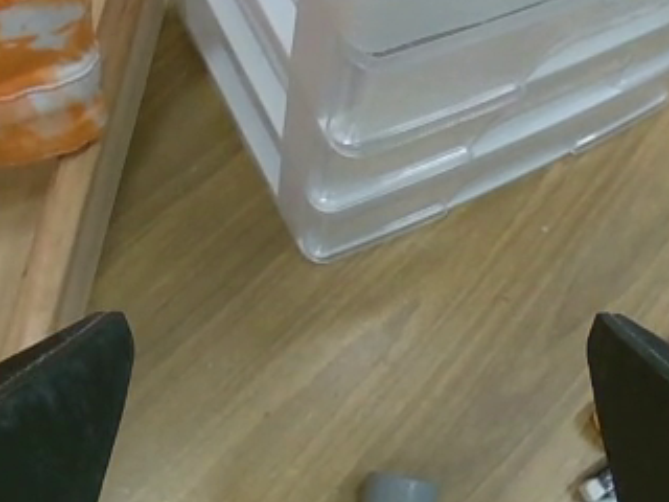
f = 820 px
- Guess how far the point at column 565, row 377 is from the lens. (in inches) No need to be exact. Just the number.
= 16
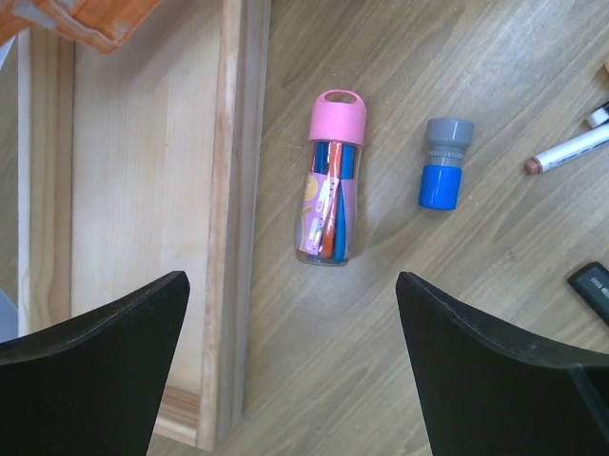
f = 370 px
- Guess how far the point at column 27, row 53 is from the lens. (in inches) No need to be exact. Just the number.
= 14
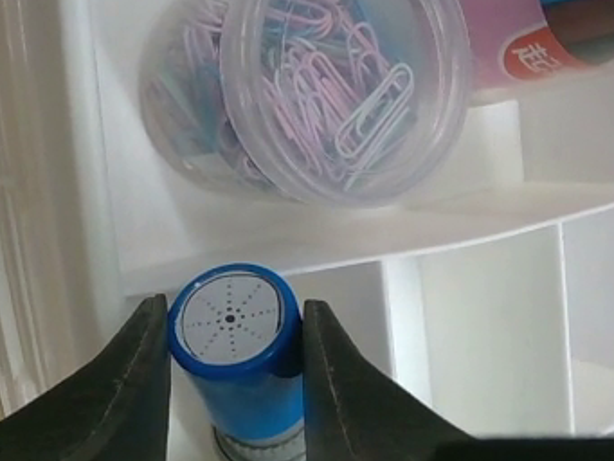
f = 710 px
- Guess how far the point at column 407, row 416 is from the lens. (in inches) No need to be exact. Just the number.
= 3
